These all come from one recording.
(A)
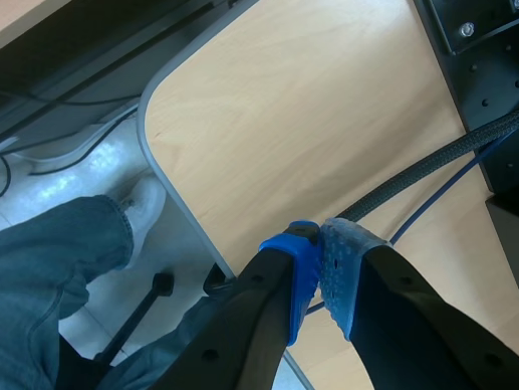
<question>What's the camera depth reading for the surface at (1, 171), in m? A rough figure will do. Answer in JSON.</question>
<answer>{"estimate_m": 1.00}</answer>
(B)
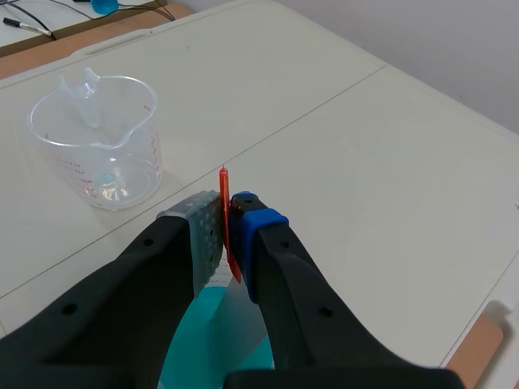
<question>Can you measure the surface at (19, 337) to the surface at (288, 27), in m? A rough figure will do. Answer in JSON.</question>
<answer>{"estimate_m": 0.56}</answer>
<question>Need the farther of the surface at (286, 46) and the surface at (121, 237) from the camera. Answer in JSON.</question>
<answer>{"estimate": "surface at (286, 46)"}</answer>
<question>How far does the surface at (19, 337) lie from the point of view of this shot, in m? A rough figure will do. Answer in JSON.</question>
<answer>{"estimate_m": 0.06}</answer>
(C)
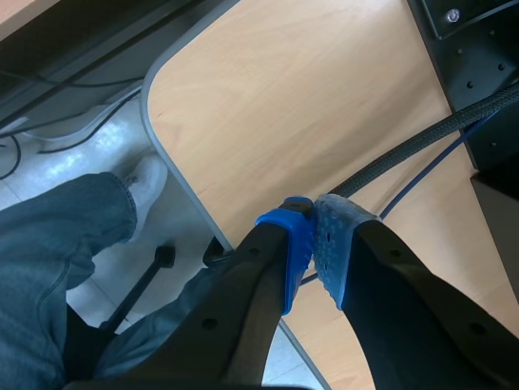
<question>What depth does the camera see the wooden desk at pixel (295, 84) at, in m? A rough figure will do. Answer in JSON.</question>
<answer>{"estimate_m": 0.31}</answer>
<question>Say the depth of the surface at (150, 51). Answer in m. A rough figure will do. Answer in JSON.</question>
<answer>{"estimate_m": 0.59}</answer>
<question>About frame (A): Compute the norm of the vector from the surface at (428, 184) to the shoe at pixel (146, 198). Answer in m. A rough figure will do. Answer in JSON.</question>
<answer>{"estimate_m": 0.78}</answer>
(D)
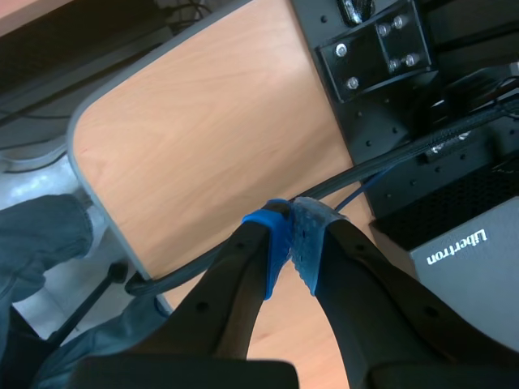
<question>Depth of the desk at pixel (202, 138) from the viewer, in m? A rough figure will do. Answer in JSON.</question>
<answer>{"estimate_m": 0.29}</answer>
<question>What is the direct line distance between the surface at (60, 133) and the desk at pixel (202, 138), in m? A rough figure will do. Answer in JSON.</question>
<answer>{"estimate_m": 0.77}</answer>
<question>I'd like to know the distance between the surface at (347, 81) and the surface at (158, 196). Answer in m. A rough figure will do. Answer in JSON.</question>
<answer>{"estimate_m": 0.20}</answer>
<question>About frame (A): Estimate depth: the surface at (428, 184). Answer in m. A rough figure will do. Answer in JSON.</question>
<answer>{"estimate_m": 0.34}</answer>
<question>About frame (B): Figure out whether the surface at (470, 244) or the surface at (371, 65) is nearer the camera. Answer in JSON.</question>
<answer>{"estimate": "surface at (470, 244)"}</answer>
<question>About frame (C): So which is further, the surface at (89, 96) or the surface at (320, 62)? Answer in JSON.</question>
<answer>{"estimate": "surface at (89, 96)"}</answer>
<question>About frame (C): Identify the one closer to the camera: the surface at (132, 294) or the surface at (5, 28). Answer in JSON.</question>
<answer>{"estimate": "surface at (5, 28)"}</answer>
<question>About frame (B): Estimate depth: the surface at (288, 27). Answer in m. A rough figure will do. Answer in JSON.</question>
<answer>{"estimate_m": 0.53}</answer>
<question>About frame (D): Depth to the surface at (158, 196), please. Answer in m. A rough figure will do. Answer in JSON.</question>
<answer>{"estimate_m": 0.30}</answer>
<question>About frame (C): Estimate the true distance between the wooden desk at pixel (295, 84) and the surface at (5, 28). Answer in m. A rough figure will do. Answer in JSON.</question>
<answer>{"estimate_m": 0.24}</answer>
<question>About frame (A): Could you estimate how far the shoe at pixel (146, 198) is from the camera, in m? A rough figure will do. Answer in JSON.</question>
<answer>{"estimate_m": 0.99}</answer>
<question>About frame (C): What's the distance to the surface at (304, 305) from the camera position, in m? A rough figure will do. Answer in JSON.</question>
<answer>{"estimate_m": 0.38}</answer>
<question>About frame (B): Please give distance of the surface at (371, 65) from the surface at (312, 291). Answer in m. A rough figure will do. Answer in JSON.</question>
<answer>{"estimate_m": 0.48}</answer>
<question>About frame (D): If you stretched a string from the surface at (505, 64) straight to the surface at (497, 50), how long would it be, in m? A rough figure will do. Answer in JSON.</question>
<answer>{"estimate_m": 0.01}</answer>
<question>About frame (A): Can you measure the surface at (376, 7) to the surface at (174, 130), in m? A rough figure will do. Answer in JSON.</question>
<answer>{"estimate_m": 0.18}</answer>
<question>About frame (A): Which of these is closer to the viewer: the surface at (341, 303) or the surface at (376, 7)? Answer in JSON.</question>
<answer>{"estimate": "surface at (341, 303)"}</answer>
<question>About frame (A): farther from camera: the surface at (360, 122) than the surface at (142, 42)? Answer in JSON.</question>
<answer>{"estimate": false}</answer>
